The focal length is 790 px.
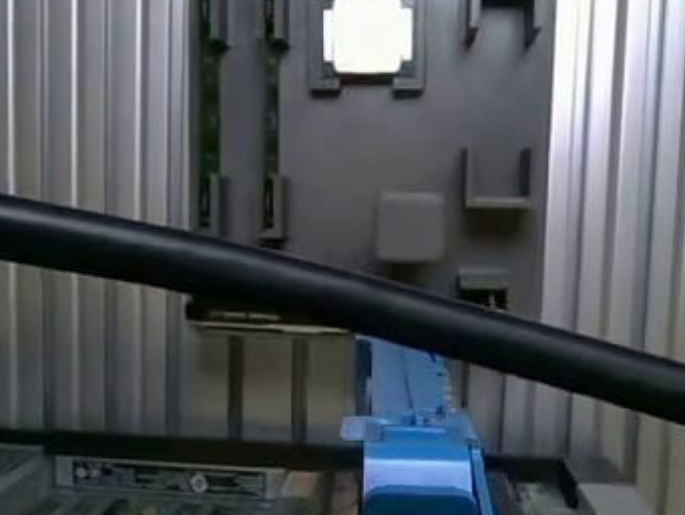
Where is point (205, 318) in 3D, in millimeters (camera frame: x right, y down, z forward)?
(-69, 31, 401)

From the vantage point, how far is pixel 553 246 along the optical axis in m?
0.46

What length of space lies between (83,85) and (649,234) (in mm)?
346

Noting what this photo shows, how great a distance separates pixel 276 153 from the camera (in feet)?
1.51

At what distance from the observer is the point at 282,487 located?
460 mm

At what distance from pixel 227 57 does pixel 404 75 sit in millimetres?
103

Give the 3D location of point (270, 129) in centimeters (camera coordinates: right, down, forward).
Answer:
(-4.1, -7.3, 45.8)

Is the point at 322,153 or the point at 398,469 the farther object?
the point at 322,153

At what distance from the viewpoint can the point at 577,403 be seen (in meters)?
0.47

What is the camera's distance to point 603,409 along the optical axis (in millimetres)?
463

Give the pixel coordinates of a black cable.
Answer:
(113, 248)

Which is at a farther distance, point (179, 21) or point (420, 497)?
point (179, 21)

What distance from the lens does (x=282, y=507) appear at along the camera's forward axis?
1.420 ft

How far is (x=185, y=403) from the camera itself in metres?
0.48

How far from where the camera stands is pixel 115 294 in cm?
48.3

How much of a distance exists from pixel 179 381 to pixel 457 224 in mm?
193

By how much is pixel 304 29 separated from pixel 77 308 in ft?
0.71
